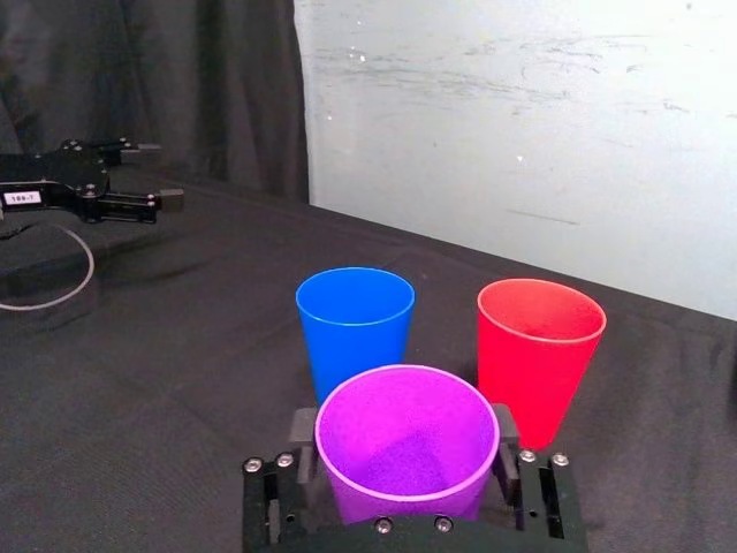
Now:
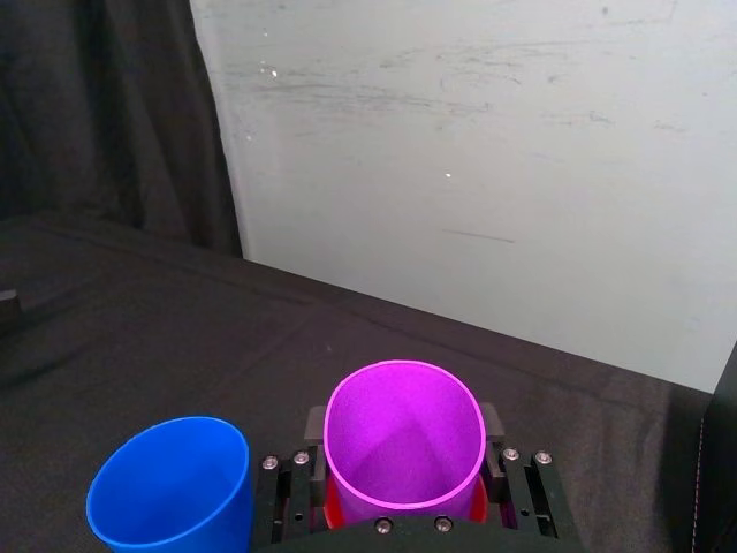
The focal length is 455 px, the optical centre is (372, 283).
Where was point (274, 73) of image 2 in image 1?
[362, 58]
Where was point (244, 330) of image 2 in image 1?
[345, 258]
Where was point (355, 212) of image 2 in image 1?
[424, 191]
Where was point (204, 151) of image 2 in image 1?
[288, 127]
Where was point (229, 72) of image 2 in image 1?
[319, 56]
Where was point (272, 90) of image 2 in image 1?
[358, 74]
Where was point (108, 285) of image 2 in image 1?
[217, 220]
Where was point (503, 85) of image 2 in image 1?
[582, 74]
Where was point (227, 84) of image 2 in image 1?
[315, 68]
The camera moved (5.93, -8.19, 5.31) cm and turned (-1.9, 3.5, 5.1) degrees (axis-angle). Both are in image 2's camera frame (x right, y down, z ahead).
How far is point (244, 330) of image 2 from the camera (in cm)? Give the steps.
Same point in image 1: (345, 258)
Lens distortion: small
Without the rotation = (345, 258) rotated by (1.9, -3.5, -5.1) degrees = (314, 246)
Disparity in y = 246 − 330 = -84 px
Pixels from centre = 246 − 283 = -37 px
Depth = (focal length × move down − pixels from centre × move ahead) / disparity = (455 × (-8.19) − (-37) × 5.31) / (-84) = (-3726.45 − (-196.47)) / (-84) = -3529.98 / (-84) = 42.0 cm
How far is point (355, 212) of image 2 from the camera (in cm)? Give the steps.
Same point in image 1: (424, 191)
Lens distortion: small
Without the rotation = (424, 191) rotated by (1.9, -3.5, -5.1) degrees = (387, 173)
Disparity in y = 173 − 212 = -39 px
Pixels from centre = 173 − 283 = -110 px
Depth = (focal length × move down − pixels from centre × move ahead) / disparity = (455 × (-8.19) − (-110) × 5.31) / (-39) = (-3726.45 − (-584.1)) / (-39) = -3142.35 / (-39) = 80.6 cm
